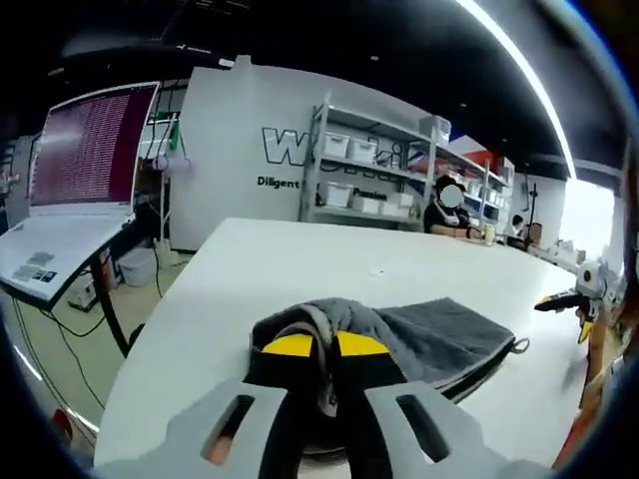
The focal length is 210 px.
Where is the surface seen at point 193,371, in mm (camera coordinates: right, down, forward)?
(-142, 145, 166)

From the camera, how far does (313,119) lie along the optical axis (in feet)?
8.06

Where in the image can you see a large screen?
(85, 150)

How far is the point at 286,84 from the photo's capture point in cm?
220.8

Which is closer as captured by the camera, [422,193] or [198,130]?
[198,130]

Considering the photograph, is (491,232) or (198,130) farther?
(198,130)

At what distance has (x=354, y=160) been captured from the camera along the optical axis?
2.15 m

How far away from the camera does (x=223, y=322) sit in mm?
264

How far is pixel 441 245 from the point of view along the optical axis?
3.201 feet

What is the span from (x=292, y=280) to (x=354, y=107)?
9.600 ft

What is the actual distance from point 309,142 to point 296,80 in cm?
93.5

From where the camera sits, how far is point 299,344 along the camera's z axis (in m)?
0.09

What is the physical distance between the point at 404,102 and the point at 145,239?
4.06 metres

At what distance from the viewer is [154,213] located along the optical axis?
5.800 ft

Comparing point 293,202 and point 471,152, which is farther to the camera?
point 471,152

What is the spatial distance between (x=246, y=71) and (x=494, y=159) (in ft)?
18.24

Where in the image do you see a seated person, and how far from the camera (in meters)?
[449,212], 1.624 meters

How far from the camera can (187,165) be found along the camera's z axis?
1755 millimetres

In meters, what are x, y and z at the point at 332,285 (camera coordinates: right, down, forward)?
(0.021, 0.097, 0.435)

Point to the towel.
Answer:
(439, 334)
